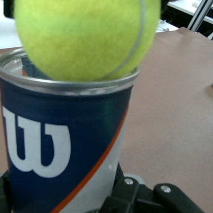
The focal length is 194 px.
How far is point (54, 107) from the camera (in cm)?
7.4
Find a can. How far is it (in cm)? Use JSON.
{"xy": [61, 144], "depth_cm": 8.1}
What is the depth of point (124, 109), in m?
0.086
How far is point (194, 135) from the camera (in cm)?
38.4
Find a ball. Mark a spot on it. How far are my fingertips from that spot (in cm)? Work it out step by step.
Where the fingertips would meet: pixel (68, 170), depth ≈ 16.4 cm
Ball: pixel (86, 25), depth ≈ 6.5 cm
Ahead = object depth - fingertip depth = 6.5 - 16.4 = -9.9 cm
Right of the fingertips ≈ 1.2 cm
Down from the fingertips ≈ -8.6 cm
Distance = √(ahead² + right² + down²) = √((-9.9)² + 1.2² + (-8.6)²) = 13.2 cm
